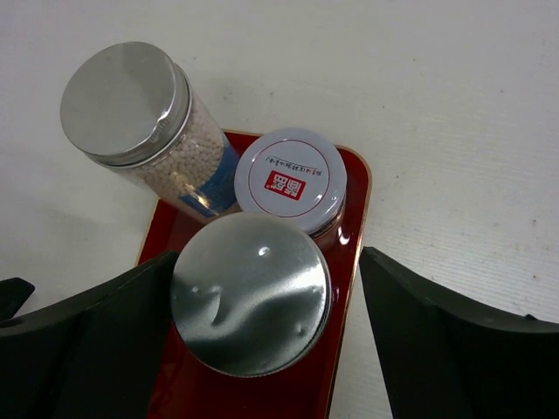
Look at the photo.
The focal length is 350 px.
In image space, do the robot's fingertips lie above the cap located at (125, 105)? no
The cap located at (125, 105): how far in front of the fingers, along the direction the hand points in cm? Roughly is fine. 5
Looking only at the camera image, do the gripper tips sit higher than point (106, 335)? yes
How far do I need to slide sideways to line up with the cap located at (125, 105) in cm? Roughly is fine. 6 left
